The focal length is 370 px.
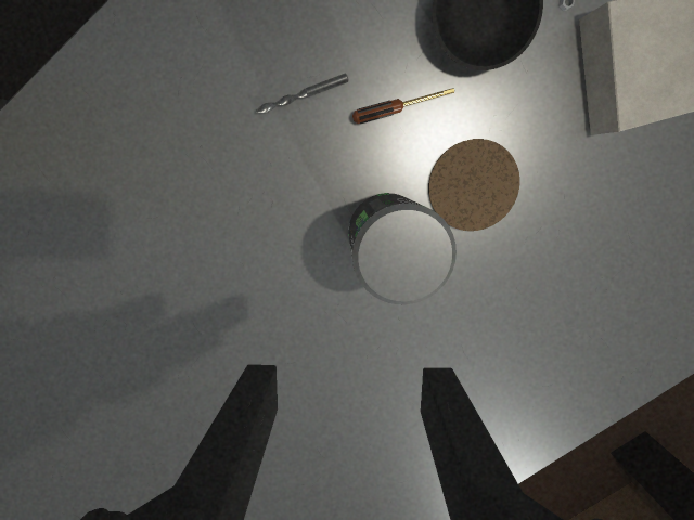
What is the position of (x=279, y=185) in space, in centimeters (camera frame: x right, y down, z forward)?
(-6.4, -7.1, 35.6)

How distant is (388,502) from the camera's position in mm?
449

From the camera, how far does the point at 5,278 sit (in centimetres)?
37.2

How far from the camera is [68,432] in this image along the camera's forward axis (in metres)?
0.42

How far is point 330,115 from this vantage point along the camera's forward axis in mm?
341

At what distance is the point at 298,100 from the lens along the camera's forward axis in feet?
1.11

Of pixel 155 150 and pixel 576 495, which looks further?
pixel 576 495

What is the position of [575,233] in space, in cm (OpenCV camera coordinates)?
(22.7, -2.6, 37.3)

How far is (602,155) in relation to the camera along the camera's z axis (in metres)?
0.35

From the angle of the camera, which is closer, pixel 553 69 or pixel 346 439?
pixel 553 69

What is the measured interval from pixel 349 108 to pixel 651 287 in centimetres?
35.8

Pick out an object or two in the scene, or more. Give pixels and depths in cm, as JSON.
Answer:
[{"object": "screwdriver", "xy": [390, 107], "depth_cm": 32.9}, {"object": "box", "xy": [638, 62], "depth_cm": 30.1}, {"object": "bowl", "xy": [486, 29], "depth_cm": 32.3}, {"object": "can", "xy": [400, 248], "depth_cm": 26.0}, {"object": "coaster", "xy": [474, 184], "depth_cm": 35.5}, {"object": "nut", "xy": [565, 7], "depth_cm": 31.9}]

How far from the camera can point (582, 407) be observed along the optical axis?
0.42m

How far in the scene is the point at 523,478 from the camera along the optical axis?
0.44m

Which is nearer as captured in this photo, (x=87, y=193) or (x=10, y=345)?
(x=87, y=193)

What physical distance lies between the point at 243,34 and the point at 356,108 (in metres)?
0.12

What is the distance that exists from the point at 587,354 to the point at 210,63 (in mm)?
476

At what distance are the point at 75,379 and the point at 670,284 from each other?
2.083 feet
